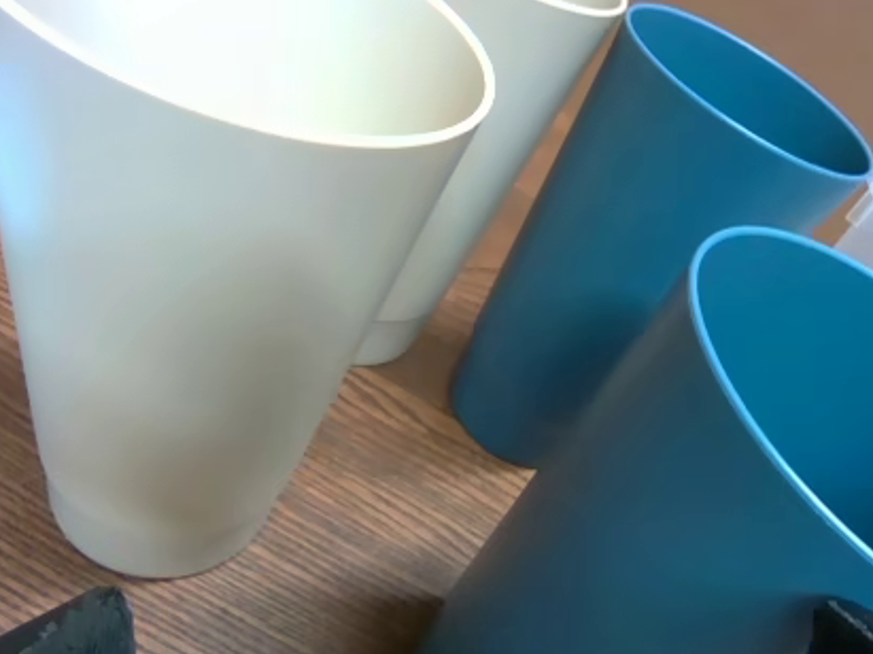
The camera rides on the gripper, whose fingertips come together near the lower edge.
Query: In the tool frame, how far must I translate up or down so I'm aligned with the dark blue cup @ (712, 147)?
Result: Move the gripper 4.7 centimetres up.
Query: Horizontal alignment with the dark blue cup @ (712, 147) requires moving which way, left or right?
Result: Should be right.
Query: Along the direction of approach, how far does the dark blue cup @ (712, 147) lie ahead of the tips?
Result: 12.8 centimetres.
